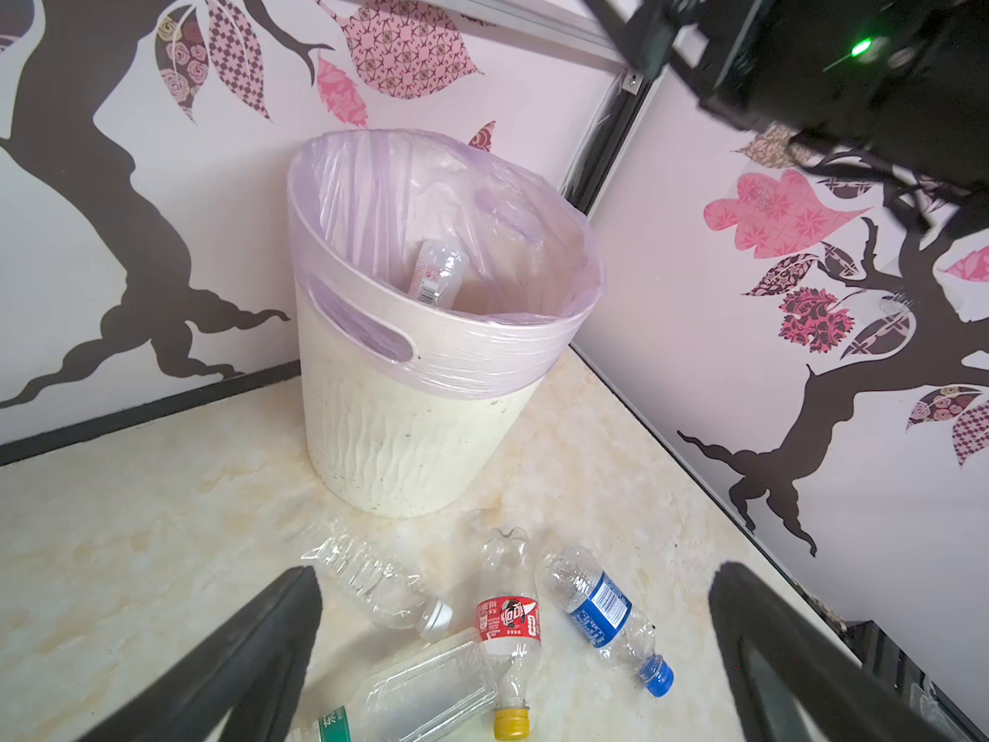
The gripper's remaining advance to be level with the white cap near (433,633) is 17.5 centimetres.
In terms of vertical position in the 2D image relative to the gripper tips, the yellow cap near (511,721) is further down.
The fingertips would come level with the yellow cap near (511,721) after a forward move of 12.0 centimetres.
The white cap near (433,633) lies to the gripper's left.
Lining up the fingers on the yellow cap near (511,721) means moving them 0.2 centimetres to the right and 32.3 centimetres down.
